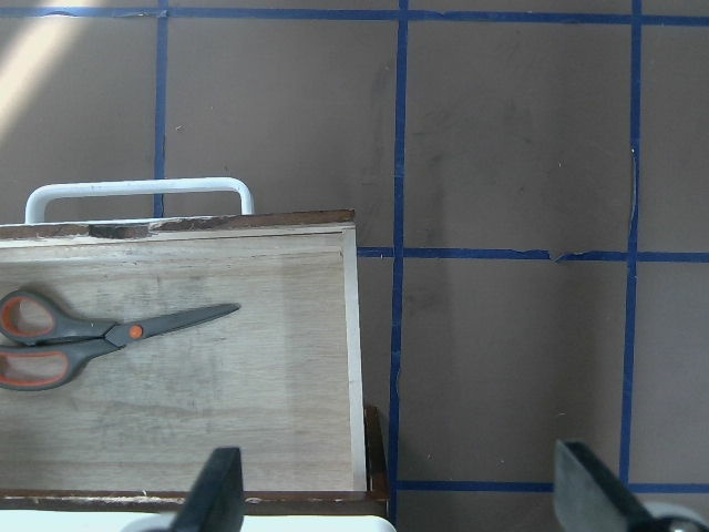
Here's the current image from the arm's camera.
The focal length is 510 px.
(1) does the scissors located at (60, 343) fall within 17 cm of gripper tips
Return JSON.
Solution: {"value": false}
